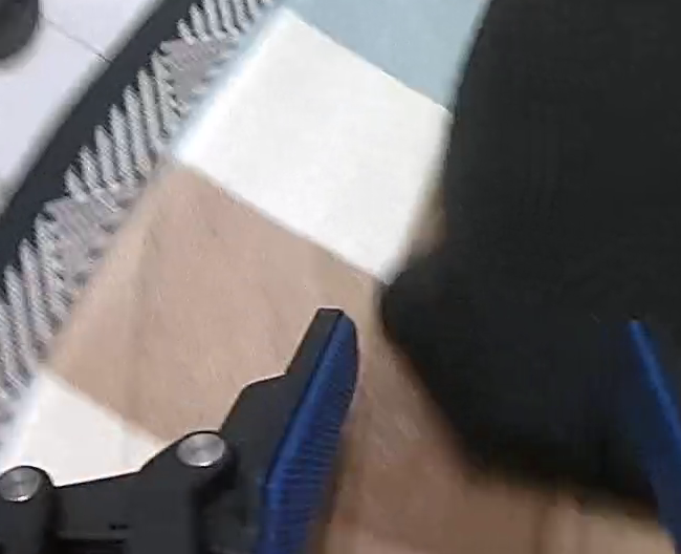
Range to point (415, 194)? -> Around 18.4 centimeters
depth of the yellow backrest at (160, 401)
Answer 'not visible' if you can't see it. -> not visible
